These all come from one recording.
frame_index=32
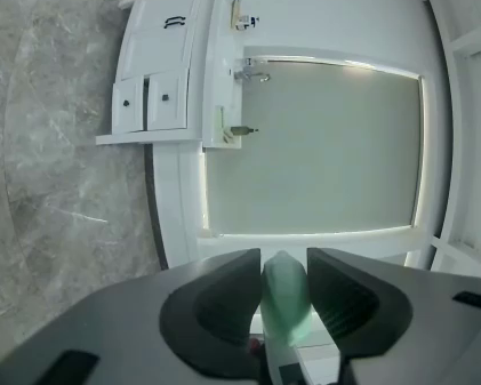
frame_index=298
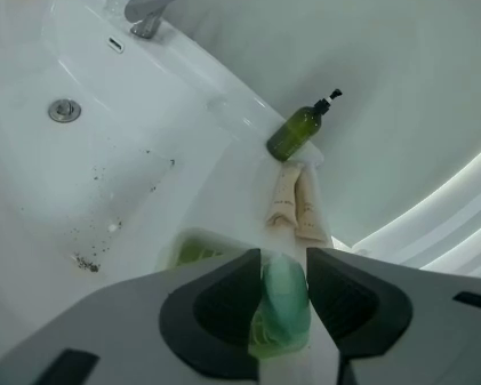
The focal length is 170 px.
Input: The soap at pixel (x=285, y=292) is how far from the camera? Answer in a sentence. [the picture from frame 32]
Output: Along the camera's viewing axis, the soap at pixel (x=285, y=292) is 0.098 metres out.
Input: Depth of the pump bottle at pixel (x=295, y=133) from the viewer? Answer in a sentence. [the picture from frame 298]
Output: The picture puts the pump bottle at pixel (x=295, y=133) at a depth of 0.303 metres.
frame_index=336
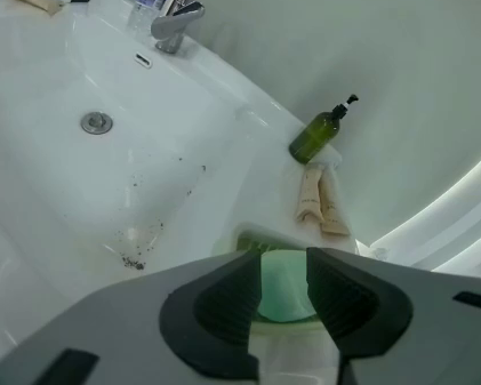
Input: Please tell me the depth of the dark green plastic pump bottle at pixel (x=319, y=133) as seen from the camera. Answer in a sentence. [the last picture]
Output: The estimated depth of the dark green plastic pump bottle at pixel (x=319, y=133) from the camera is 0.308 metres.
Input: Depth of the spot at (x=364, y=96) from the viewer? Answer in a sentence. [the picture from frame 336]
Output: Along the camera's viewing axis, the spot at (x=364, y=96) is 0.428 metres out.
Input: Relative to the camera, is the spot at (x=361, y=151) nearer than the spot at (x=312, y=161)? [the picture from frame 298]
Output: No
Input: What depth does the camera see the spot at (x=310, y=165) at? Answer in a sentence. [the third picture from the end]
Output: The camera sees the spot at (x=310, y=165) at a depth of 1.327 metres.
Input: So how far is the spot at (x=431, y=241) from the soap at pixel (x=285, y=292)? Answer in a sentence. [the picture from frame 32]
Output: The straight-line distance between the spot at (x=431, y=241) and the soap at pixel (x=285, y=292) is 2.218 metres.
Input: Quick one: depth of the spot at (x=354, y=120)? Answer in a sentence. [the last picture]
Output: Relative to the camera, the spot at (x=354, y=120) sits at a depth of 0.492 metres.
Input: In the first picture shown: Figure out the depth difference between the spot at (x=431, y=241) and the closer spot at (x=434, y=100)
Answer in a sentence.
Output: The spot at (x=431, y=241) sits deeper in the scene than the spot at (x=434, y=100), by 0.316 metres.
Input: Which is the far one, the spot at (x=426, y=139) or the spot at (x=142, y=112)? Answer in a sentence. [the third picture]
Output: Of the spot at (x=426, y=139) and the spot at (x=142, y=112), the one sitting further away is the spot at (x=426, y=139).
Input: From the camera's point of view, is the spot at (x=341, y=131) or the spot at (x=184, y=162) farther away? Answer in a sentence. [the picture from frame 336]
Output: Depth comparison of the spot at (x=184, y=162) and the spot at (x=341, y=131): the farther is the spot at (x=341, y=131).
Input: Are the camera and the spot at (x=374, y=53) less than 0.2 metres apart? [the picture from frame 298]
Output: No
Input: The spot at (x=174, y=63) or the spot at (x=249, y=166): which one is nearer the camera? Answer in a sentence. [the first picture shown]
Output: Of the spot at (x=174, y=63) and the spot at (x=249, y=166), nearest the camera position is the spot at (x=174, y=63).
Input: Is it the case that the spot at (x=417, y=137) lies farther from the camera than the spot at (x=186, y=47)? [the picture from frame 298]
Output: Yes
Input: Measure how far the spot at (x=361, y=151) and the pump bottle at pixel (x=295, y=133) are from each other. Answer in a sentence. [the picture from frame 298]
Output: The real-world distance between the spot at (x=361, y=151) and the pump bottle at pixel (x=295, y=133) is approximately 0.445 metres.
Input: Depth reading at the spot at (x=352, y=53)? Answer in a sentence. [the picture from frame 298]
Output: Along the camera's viewing axis, the spot at (x=352, y=53) is 0.347 metres out.
